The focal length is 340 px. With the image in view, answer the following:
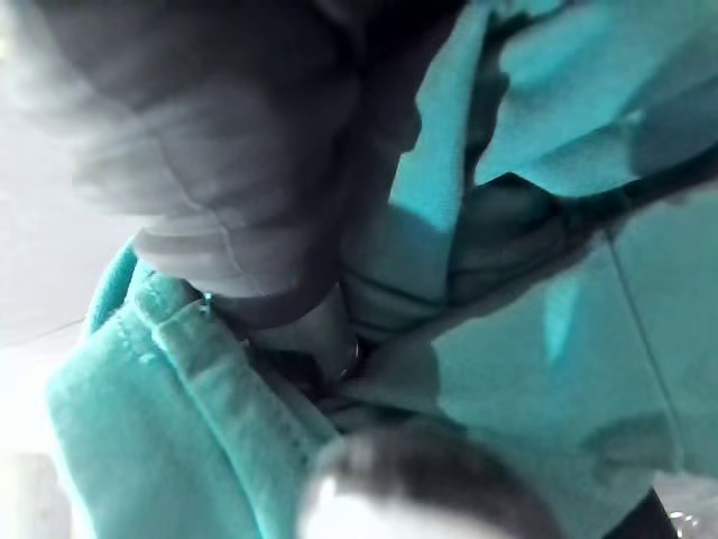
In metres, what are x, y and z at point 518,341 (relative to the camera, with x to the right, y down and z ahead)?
(0.039, 0.014, 0.078)

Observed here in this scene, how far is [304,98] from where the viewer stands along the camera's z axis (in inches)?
2.42

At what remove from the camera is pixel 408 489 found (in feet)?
0.231

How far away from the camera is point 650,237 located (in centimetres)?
7.1

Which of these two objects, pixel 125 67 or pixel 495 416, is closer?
pixel 125 67

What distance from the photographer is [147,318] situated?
0.271ft

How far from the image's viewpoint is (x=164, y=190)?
6.4 cm

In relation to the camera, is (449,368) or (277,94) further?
(449,368)

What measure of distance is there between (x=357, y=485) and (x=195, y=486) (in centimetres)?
4.2

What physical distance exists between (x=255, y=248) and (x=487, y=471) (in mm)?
71

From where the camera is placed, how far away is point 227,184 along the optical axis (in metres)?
0.064

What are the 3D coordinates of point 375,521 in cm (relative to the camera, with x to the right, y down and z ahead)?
(0.5, 4.8, 6.8)

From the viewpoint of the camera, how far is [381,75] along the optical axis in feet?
0.234

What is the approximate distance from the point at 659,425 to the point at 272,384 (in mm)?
93

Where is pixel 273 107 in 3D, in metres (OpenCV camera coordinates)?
(-0.013, -0.030, 0.058)

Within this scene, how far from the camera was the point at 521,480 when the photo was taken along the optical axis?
8.3 centimetres

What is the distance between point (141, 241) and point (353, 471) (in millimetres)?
68

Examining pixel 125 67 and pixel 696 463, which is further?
pixel 696 463

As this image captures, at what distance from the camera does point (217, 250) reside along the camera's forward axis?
7.4cm

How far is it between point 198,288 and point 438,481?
0.228ft

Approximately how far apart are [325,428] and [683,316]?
0.081 metres
